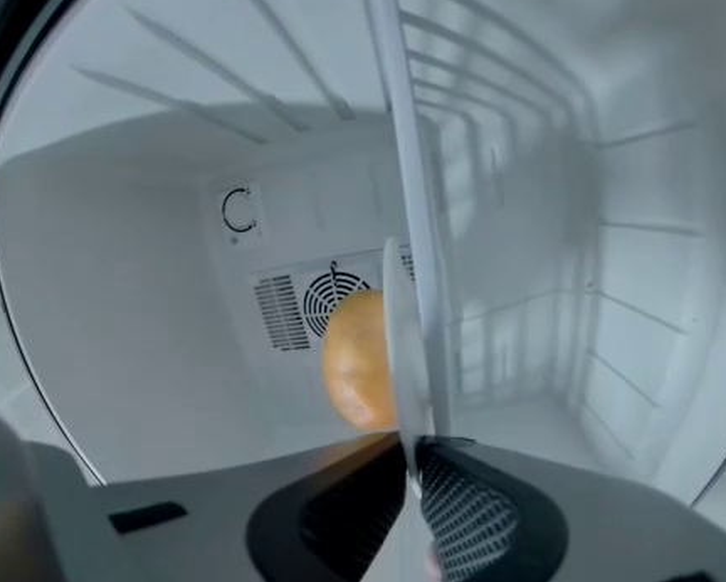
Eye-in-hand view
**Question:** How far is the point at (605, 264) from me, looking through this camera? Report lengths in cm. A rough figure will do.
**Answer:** The camera is 15 cm from the point at (605, 264).

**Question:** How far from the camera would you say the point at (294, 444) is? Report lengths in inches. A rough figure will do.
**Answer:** I'd estimate 12 in.

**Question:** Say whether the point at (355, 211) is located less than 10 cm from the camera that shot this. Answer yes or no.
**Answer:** No.

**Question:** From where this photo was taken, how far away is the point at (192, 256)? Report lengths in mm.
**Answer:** About 245 mm from the camera.

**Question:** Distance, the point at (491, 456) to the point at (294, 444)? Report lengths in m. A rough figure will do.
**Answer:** That's roughly 0.30 m.

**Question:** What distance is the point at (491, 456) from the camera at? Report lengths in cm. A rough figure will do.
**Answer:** Close to 7 cm.

